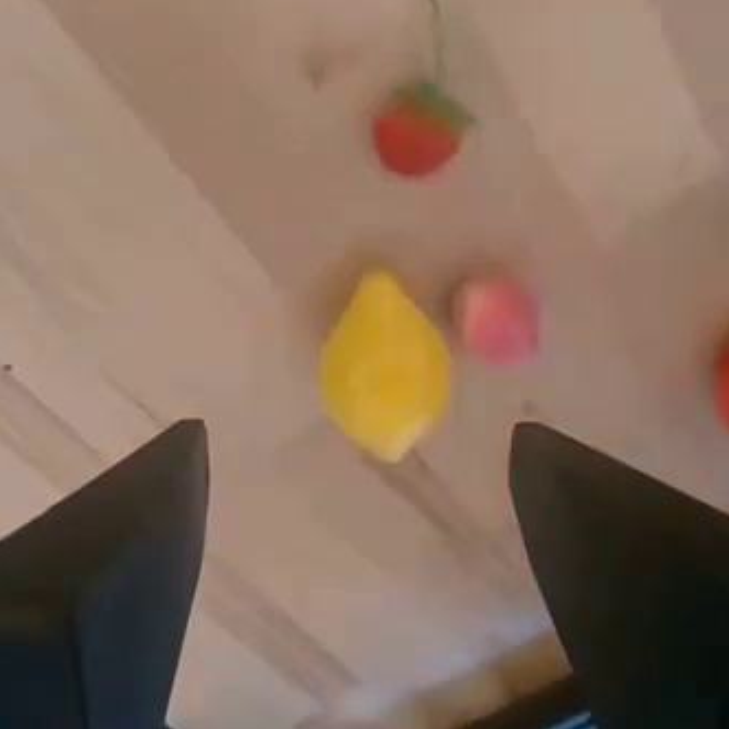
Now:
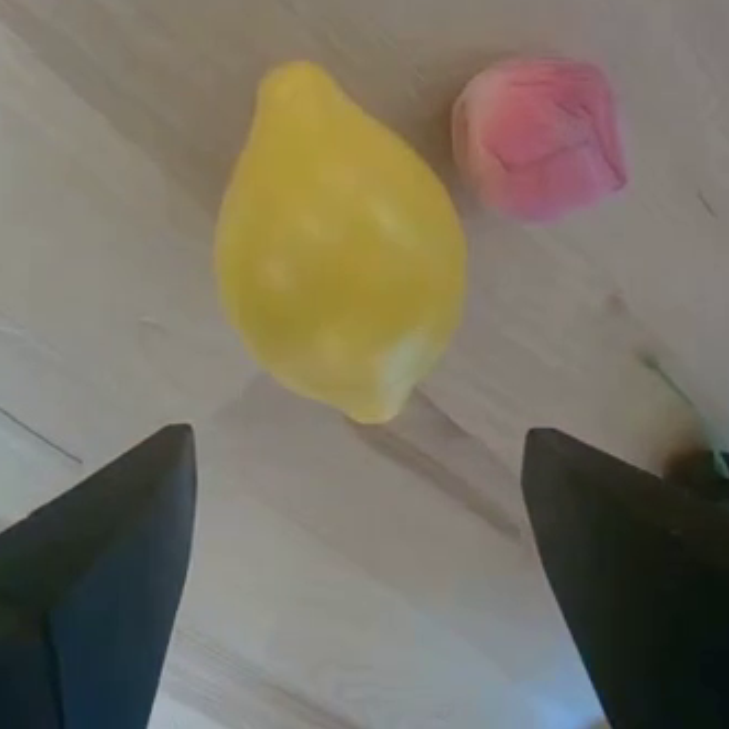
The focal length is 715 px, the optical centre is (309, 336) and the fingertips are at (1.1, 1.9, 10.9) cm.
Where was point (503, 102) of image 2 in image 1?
[483, 305]
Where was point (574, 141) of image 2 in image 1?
[516, 330]
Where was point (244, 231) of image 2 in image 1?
[342, 353]
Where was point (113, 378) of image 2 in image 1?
[226, 413]
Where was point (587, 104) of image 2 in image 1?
[523, 315]
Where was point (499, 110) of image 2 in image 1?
[481, 309]
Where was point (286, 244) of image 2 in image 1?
[363, 364]
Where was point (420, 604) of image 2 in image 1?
[388, 581]
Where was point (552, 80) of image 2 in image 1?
[509, 298]
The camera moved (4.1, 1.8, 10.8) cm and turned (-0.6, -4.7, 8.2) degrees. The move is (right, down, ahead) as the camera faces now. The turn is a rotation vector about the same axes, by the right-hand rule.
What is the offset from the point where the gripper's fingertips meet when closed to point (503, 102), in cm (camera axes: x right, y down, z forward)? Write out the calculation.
Same point in image 1: (483, 305)
Lens distortion: small
With the camera's turn undone = (483, 305) rotated by (0.6, 4.7, -8.2) degrees = (540, 267)
Disparity in y = 267 - 102 = 165 px
Pixels from centre = 267 - 336 = -69 px
Depth = (focal length × move down - pixels from centre × move ahead) / disparity = (715 × 1.8 - (-69) × 10.8) / 165 = (1287 - (-745.2)) / 165 = 2032.2 / 165 = 12.3 cm
Right of the camera = (x - centre x) × depth / focal length = (503 - 309) × 12.3 / 715 = 3.3 cm
Down from the camera = (y - centre y) × depth / focal length = (102 - 336) × 12.3 / 715 = -4.0 cm
Offset = (right, down, depth) - fingertips = (3.3, -4.0, 12.3) - (1.1, 1.9, 10.9) = (2.2, -5.9, 1.4) cm
Between the fingers? no
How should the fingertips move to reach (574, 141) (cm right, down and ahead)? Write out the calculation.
Same point in image 1: (516, 330)
Lens distortion: small
With the camera's turn undone = (516, 330) rotated by (0.6, 4.7, -8.2) degrees = (578, 288)
Disparity in y = 288 - 141 = 147 px
Pixels from centre = 288 - 336 = -48 px
Depth = (focal length × move down - pixels from centre × move ahead) / disparity = (715 × 1.8 - (-48) × 10.8) / 147 = (1287 - (-518.4)) / 147 = 1805.4 / 147 = 12.3 cm
Right of the camera = (x - centre x) × depth / focal length = (574 - 309) × 12.3 / 715 = 4.6 cm
Down from the camera = (y - centre y) × depth / focal length = (141 - 336) × 12.3 / 715 = -3.4 cm
Offset = (right, down, depth) - fingertips = (4.6, -3.4, 12.3) - (1.1, 1.9, 10.9) = (3.5, -5.3, 1.4) cm
Between the fingers? no
